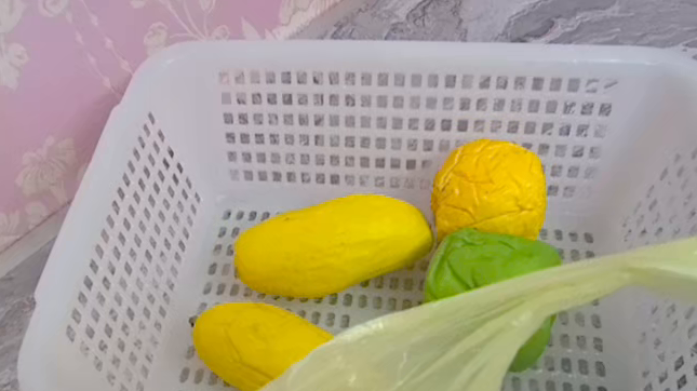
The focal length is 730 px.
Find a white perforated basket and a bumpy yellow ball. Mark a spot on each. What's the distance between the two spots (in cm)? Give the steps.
White perforated basket: pixel (366, 54), depth ≈ 45.4 cm
Bumpy yellow ball: pixel (488, 187), depth ≈ 42.6 cm
Difference in the image plane ≈ 10.6 cm
Depth difference = 45.4 − 42.6 = 2.8 cm
Total distance = √(difference in the image plane² + depth difference²) = √(10.6² + 2.8²) = 11.0 cm
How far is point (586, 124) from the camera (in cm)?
44.6
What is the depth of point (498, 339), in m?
0.16
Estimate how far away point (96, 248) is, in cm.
40.3
